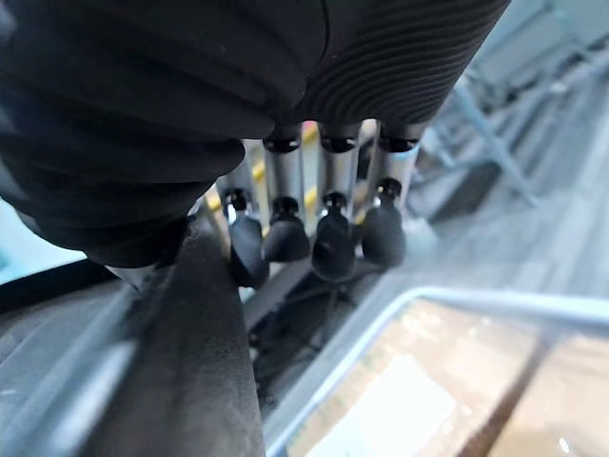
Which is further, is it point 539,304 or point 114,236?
point 539,304

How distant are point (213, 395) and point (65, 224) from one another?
5.0 centimetres

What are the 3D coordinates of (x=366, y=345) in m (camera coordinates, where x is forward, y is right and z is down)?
(0.330, 0.079, 0.120)

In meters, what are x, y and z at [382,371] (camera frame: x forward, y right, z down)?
(0.278, 0.081, 0.126)

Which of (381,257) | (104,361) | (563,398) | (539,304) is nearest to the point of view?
(104,361)

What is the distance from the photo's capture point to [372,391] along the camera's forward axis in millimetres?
265

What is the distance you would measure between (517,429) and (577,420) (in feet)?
0.10

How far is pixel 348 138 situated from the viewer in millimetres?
104

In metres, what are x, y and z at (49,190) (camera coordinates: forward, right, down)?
(0.054, -0.046, -0.009)

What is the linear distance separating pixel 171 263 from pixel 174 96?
0.127 ft

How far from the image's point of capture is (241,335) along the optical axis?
0.09 meters

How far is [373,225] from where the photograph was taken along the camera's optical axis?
0.374 ft

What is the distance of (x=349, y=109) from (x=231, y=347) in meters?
0.07

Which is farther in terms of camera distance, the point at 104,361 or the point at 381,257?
the point at 381,257

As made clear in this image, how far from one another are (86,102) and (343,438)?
286mm

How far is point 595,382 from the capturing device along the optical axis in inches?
6.01

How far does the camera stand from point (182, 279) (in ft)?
0.23

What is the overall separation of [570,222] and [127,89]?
1239 millimetres

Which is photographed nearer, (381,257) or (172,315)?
(172,315)

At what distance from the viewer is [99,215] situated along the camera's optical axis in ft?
0.20

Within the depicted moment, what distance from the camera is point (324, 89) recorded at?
7.1 cm

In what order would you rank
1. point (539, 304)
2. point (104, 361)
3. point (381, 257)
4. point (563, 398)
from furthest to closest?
point (539, 304)
point (563, 398)
point (381, 257)
point (104, 361)

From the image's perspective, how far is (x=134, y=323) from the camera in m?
0.06
